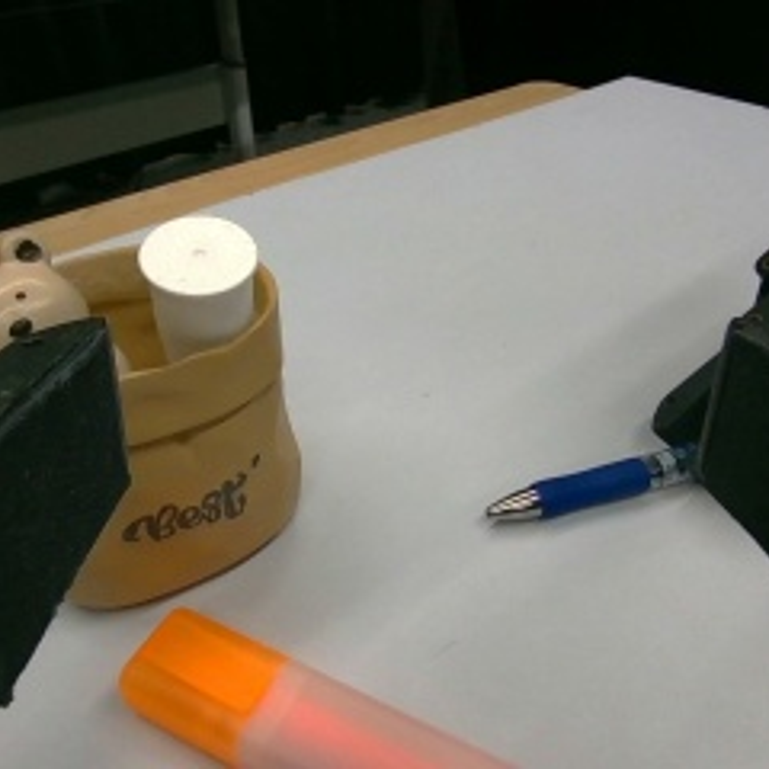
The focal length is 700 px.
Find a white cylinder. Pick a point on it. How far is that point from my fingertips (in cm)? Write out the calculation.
Where the fingertips would meet: at (427, 397), depth ≈ 11.2 cm
White cylinder: at (200, 280), depth ≈ 15.4 cm
Forward = object depth - fingertip depth = 15.4 - 11.2 = 4.2 cm
Right of the fingertips ≈ -4.6 cm
Down from the fingertips ≈ -2.5 cm
Distance = √(forward² + right² + down²) = √(4.2² + (-4.6)² + (-2.5)²) = 6.7 cm
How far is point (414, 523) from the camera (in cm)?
22.1
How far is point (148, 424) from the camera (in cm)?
16.2
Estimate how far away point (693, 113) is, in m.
0.537
